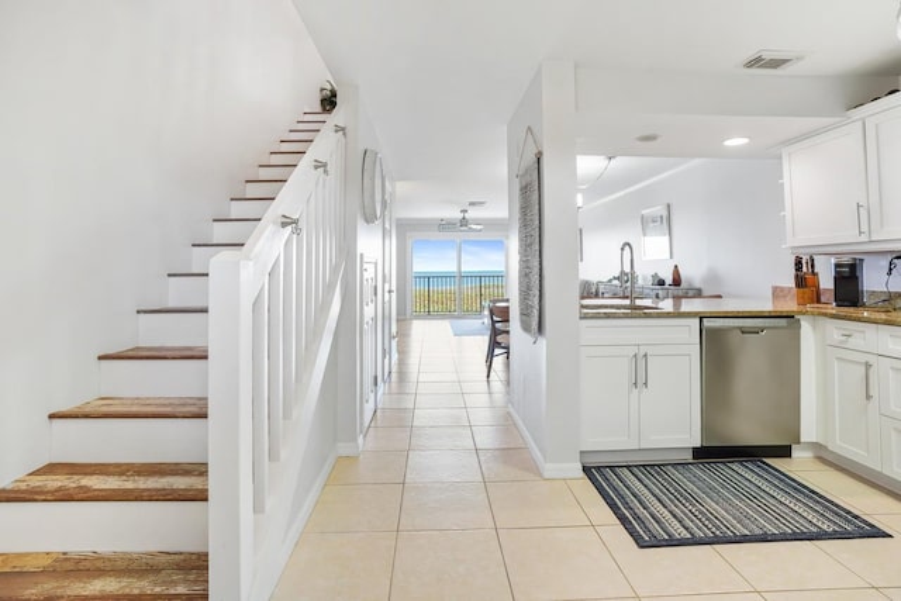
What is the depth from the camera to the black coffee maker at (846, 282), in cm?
291.2
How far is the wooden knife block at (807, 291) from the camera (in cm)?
313.9
